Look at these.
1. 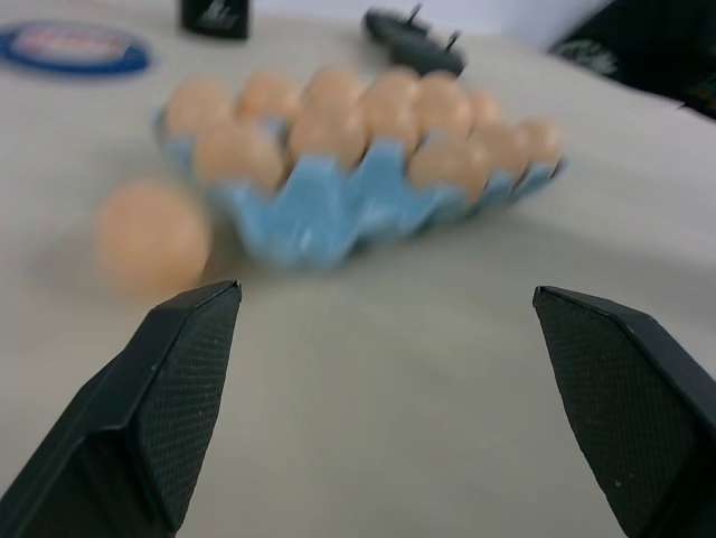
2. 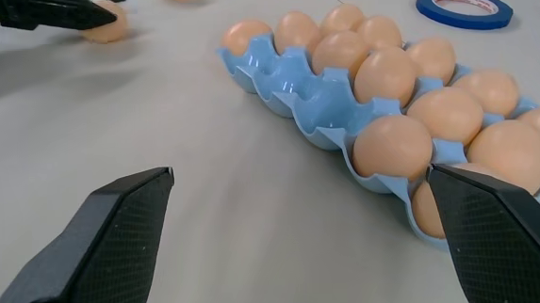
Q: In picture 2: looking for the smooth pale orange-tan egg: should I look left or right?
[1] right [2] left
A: 1
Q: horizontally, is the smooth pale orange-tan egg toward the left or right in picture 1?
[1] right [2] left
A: 2
